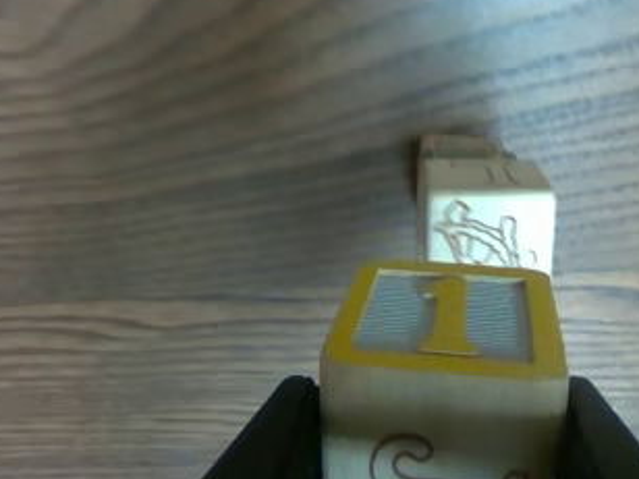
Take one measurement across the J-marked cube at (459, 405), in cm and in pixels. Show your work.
True span ~ 2.9 cm
Edges: (322, 405), (565, 405)
Span in pixels = 565 - 322 = 243 px
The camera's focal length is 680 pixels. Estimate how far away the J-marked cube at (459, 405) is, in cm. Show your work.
Depth = focal length * true span / span in pixels = 680 * 2.9 / 243 = 8.1 cm
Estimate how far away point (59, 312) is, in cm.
26.4
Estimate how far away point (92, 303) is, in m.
0.264
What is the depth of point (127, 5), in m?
0.231
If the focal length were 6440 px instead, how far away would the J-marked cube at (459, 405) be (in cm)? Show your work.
Depth = focal length * true span / span in pixels = 6440 * 2.9 / 243 = 76.9 cm
